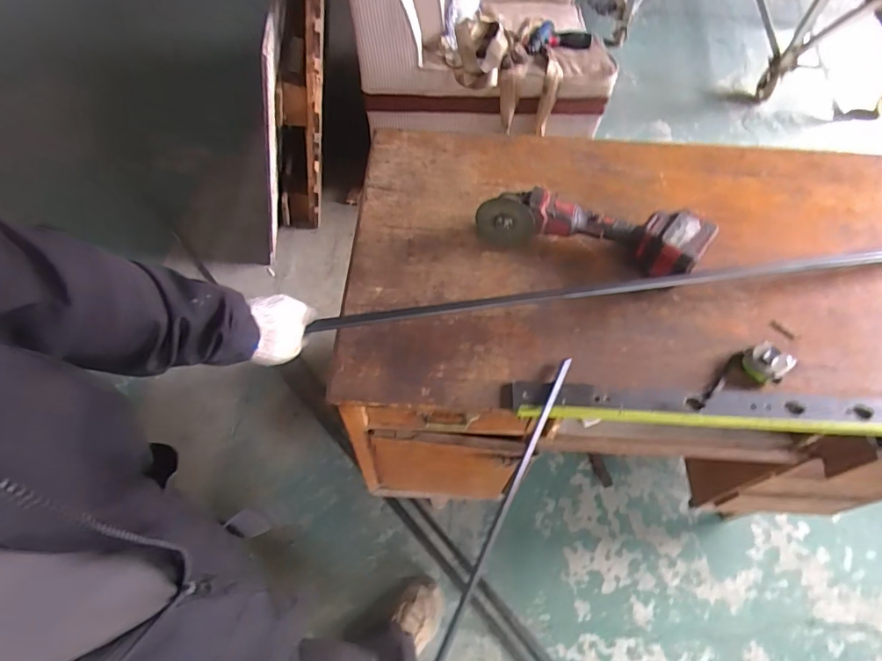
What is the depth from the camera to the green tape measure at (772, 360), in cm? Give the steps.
Edges: (747, 348), (780, 381)
True span parallel to the image plane ≈ 7.2 cm
Span in pixels = √((780 − 747)² + (381 − 348)²) = 47 px
Focal length ≈ 500 px
Depth = focal length × true span / span in pixels = 500 × 7.2 / 47 = 76.6 cm
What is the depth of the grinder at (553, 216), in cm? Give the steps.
Edges: (475, 213), (705, 249)
True span parallel to the image plane ≈ 40.9 cm
Span in pixels = √((705 − 475)² + (249 − 213)²) = 233 px
Depth = focal length × true span / span in pixels = 500 × 40.9 / 233 = 87.8 cm
